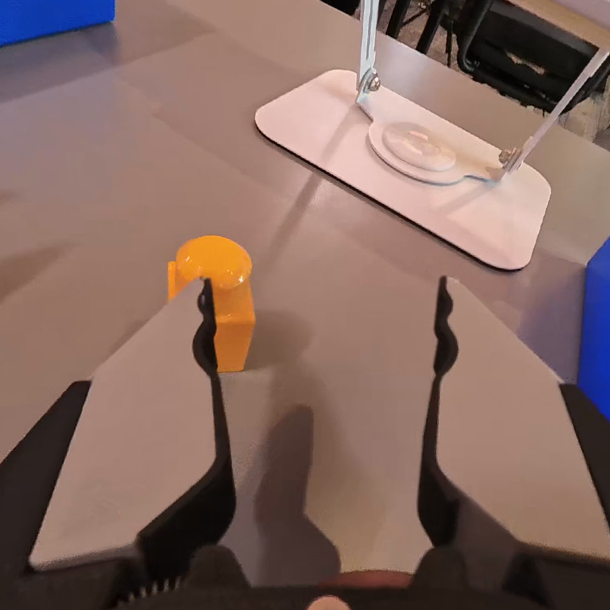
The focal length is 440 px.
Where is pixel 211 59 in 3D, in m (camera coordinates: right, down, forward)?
(-0.076, -0.202, 0.378)

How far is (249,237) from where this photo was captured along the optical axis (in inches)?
10.04

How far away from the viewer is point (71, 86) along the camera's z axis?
305 mm

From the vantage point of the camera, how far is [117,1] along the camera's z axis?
40.2 centimetres

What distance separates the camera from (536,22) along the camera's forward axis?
60.01 inches

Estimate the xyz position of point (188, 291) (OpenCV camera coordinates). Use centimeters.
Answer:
(-3.1, -0.3, 12.2)

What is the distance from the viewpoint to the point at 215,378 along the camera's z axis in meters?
0.099

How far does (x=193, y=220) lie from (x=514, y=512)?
0.740 ft

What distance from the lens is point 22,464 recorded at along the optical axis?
74 mm

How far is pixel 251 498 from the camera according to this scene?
0.542ft

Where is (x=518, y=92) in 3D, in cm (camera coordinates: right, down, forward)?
(81.5, -80.0, 166.9)

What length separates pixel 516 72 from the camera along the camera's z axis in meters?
1.620

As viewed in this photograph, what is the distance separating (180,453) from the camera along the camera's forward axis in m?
0.075
